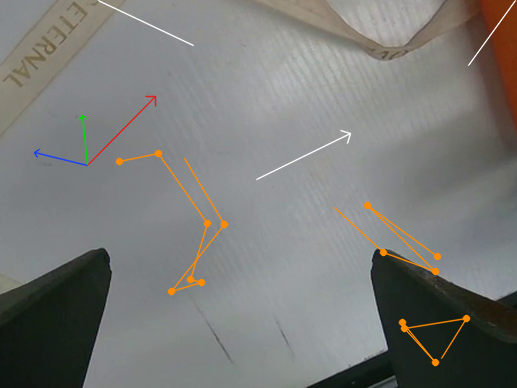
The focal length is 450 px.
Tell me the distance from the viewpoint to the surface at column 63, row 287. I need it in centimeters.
11.0 cm
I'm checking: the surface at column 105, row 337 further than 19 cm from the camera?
yep
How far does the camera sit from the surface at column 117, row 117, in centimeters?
25.8 cm
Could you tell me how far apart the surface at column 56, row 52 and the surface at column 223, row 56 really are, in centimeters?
9.4 cm
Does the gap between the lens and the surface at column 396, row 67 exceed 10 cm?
yep
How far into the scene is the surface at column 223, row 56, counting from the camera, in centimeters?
25.3 cm
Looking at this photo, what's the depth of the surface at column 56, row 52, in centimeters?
24.7 cm
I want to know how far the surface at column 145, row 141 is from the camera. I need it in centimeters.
26.2 cm
